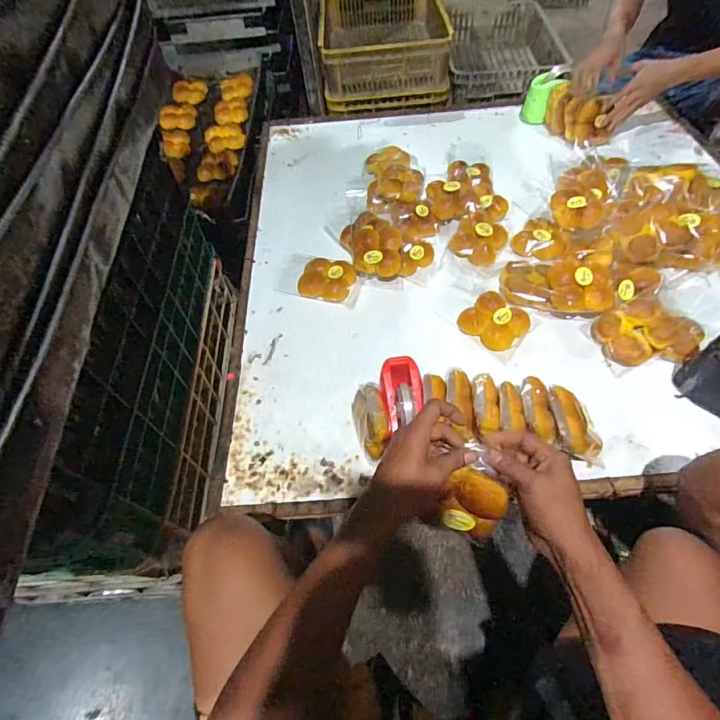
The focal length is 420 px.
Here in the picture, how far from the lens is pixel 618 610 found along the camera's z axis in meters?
0.358

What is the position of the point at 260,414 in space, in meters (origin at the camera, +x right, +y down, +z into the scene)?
(-0.188, 0.102, 0.782)

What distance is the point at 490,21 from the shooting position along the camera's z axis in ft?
6.077

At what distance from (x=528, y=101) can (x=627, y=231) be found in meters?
0.661

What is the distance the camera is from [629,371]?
764mm

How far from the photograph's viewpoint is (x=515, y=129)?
50.11 inches

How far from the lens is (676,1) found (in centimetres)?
128.2

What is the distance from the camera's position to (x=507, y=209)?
3.303 ft

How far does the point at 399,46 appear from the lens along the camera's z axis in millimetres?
1324

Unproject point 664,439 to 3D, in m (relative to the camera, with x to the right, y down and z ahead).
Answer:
(0.509, 0.133, 0.697)

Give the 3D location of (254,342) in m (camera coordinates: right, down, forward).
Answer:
(-0.221, -0.036, 0.875)

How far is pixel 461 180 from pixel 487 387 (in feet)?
1.968

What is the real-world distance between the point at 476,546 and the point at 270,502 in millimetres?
464

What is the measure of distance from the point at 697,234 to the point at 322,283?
762mm

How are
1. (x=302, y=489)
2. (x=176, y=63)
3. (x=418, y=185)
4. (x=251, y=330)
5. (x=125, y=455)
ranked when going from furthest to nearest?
(x=176, y=63) → (x=418, y=185) → (x=251, y=330) → (x=302, y=489) → (x=125, y=455)

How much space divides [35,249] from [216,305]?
1.727 feet

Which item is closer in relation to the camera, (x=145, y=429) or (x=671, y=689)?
(x=671, y=689)

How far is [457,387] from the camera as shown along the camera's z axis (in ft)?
2.144

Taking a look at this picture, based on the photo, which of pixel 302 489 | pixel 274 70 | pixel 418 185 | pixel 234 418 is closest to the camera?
pixel 302 489

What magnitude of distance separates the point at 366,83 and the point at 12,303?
144.0 centimetres

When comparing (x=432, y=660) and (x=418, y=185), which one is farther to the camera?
(x=418, y=185)

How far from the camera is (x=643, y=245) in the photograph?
83.3cm
